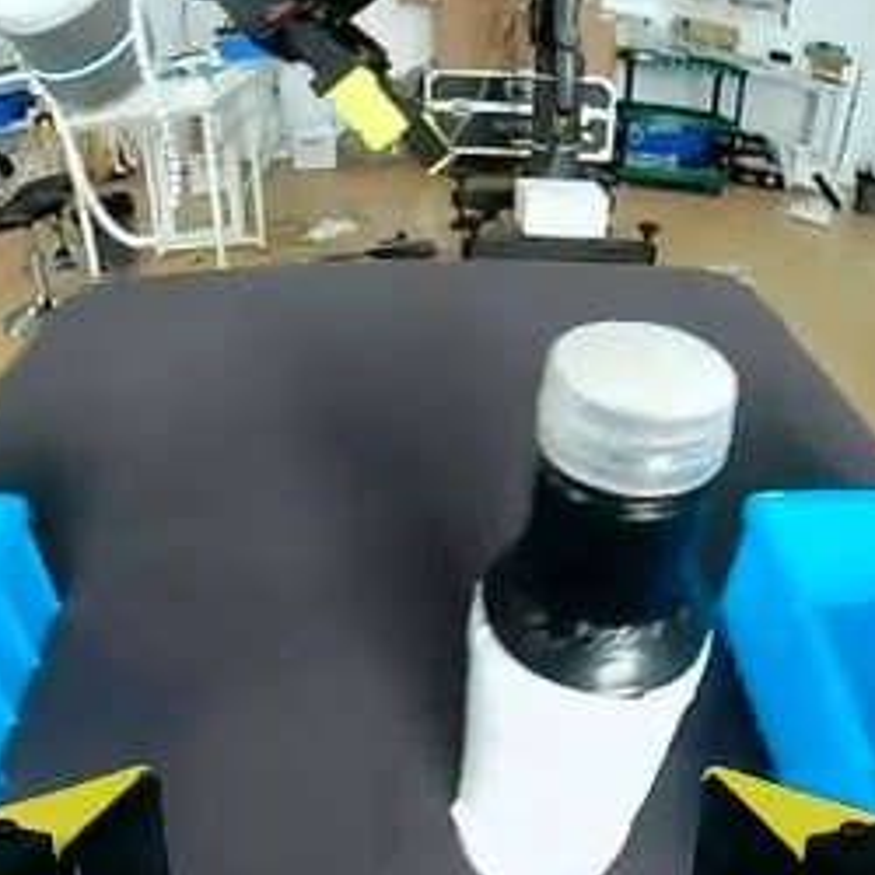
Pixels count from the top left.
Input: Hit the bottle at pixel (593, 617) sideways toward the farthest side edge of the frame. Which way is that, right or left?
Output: left
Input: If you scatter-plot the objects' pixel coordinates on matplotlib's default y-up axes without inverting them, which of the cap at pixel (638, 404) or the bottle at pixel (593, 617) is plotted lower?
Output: the cap
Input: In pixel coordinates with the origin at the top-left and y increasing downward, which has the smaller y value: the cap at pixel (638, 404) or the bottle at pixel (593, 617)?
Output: the cap
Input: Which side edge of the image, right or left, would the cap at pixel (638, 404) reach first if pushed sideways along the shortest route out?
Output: right
